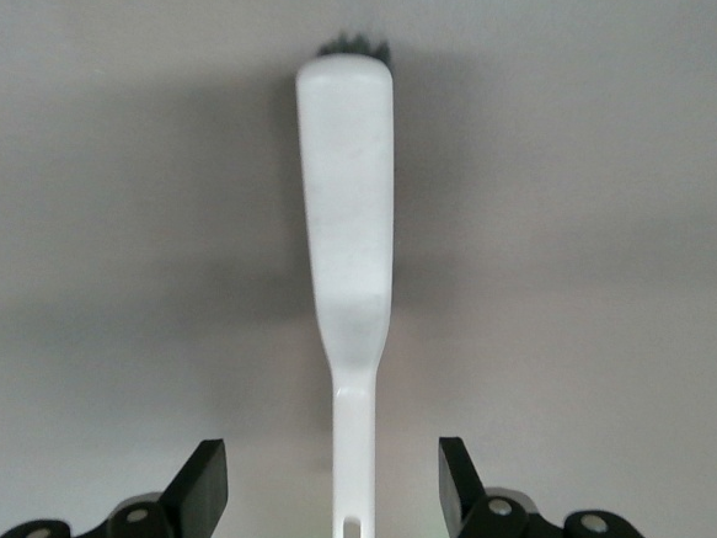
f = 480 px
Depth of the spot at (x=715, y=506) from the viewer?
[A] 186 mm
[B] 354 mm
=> B
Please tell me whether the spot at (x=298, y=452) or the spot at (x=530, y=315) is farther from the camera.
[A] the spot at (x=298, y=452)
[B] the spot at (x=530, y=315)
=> A
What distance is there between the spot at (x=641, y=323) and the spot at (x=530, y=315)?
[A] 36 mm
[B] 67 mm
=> B
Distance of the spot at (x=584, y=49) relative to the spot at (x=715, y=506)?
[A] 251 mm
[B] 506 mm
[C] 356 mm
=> C
